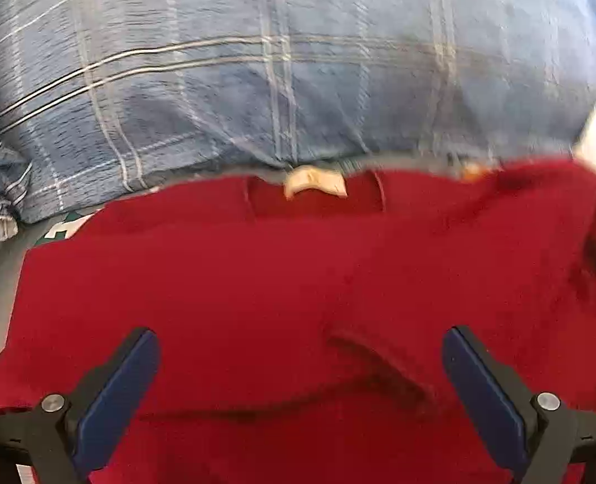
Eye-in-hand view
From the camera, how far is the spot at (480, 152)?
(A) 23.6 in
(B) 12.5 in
(B) 12.5 in
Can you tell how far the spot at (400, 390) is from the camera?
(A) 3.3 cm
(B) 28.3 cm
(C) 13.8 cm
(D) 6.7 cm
(C) 13.8 cm
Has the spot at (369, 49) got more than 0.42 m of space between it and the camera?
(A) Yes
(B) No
(B) No
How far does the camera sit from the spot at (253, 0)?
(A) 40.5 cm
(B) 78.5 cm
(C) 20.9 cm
(C) 20.9 cm
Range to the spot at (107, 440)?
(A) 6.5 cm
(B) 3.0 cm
(A) 6.5 cm
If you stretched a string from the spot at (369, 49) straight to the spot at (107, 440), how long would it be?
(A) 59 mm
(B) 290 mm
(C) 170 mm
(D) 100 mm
(B) 290 mm
